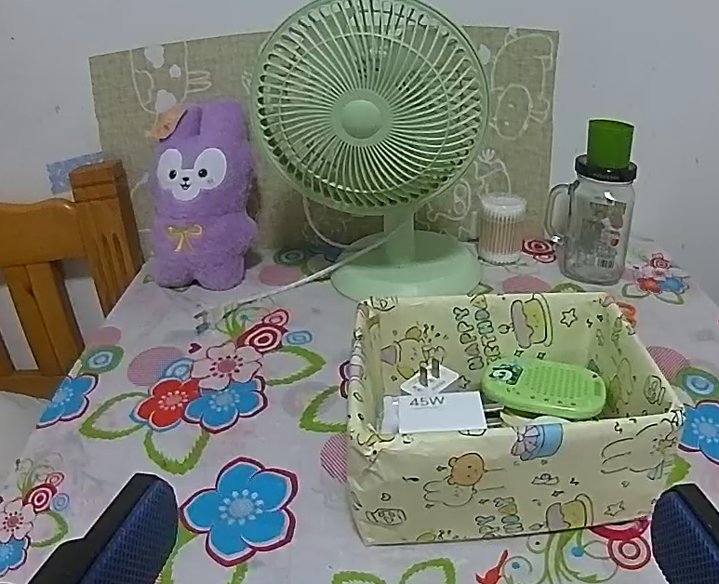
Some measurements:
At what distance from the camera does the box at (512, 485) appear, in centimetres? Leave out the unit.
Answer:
30.2
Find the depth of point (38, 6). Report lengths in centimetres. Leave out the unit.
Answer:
60.5
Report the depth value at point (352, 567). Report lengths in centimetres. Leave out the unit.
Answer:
32.7
